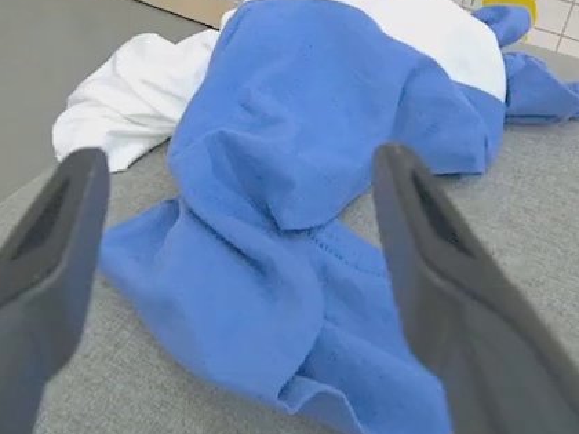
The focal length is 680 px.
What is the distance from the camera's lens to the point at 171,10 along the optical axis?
4.382 feet

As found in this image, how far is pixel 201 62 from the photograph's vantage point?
0.37 meters

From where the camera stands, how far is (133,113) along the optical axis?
0.37 meters

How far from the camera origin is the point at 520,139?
1.338 feet

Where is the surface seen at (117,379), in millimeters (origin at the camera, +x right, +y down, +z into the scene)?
(-67, 62, 266)

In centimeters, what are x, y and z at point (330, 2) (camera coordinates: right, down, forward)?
(2.1, -11.3, 34.8)

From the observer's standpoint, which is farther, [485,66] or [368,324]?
[485,66]

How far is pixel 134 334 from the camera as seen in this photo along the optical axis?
28.1 cm

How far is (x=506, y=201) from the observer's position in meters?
0.36

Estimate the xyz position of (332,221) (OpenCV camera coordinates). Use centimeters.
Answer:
(1.9, 0.1, 31.9)

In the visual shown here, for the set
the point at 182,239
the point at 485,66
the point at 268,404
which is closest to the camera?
the point at 268,404

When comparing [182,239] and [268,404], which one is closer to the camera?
[268,404]

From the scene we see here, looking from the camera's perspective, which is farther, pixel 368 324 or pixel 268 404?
pixel 368 324

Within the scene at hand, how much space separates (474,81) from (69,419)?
10.33 inches

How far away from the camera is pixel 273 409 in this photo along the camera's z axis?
0.860 feet

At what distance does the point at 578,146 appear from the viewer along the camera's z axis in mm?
408

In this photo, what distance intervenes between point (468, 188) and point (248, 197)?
12.8 centimetres

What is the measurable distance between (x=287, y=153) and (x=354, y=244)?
5.2 cm

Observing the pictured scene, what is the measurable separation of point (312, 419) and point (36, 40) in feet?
3.80

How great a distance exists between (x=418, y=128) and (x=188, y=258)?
141mm

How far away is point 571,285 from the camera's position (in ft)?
1.04

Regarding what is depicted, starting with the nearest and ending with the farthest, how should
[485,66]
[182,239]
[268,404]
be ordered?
[268,404] < [182,239] < [485,66]

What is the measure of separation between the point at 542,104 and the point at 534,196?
0.07 meters
